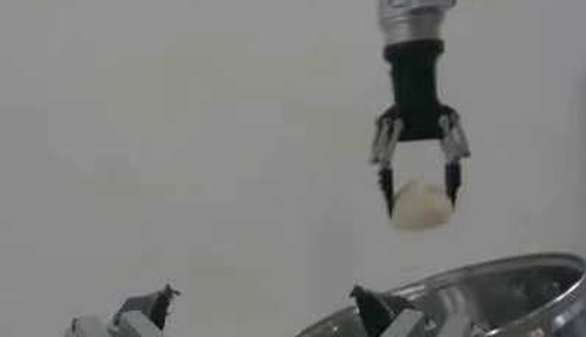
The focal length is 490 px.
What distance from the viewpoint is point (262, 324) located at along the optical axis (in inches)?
29.46

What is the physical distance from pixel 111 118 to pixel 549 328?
0.621m

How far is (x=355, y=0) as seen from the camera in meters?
0.908

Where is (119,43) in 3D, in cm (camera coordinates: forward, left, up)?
(74.8, 27.3, 19.7)

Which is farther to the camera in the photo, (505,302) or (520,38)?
(520,38)

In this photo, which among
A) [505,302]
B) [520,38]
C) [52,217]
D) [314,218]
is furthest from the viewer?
[520,38]

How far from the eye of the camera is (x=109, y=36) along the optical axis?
744mm

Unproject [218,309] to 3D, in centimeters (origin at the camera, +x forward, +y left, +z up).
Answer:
(73.1, 11.5, -21.7)

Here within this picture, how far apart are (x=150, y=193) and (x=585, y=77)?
920 mm

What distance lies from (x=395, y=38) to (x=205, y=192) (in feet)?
1.197

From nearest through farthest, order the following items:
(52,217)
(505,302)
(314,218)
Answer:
(505,302) → (52,217) → (314,218)

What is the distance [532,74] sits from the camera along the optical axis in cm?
103.7

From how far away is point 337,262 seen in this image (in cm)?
81.1

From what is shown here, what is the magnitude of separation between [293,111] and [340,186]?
5.89 inches

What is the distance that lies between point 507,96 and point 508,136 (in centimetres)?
8.0

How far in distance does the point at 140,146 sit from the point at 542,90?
0.800 m

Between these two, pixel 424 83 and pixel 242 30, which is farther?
pixel 242 30

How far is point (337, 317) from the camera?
580mm

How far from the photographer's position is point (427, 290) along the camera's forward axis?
0.596 meters

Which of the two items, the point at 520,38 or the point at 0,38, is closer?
the point at 0,38

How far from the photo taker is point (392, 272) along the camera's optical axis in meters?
0.839

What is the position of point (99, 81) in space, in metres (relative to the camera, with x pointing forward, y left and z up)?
(0.728, 0.300, 0.135)

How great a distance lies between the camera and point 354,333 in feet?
1.874
